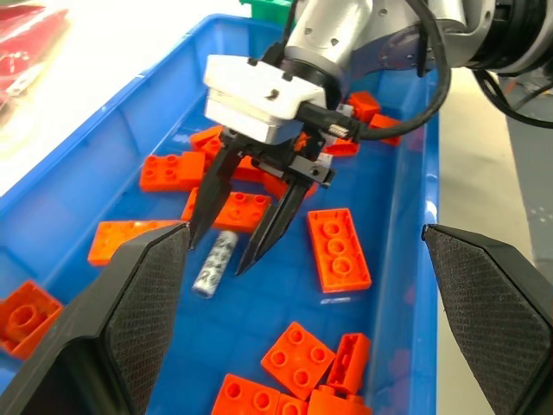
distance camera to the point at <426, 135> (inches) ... 9
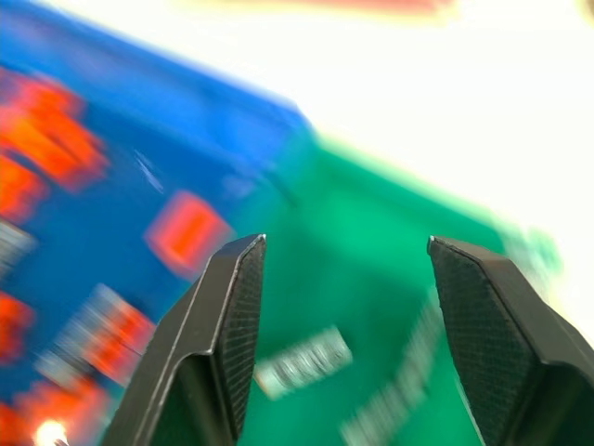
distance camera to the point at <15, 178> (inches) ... 9
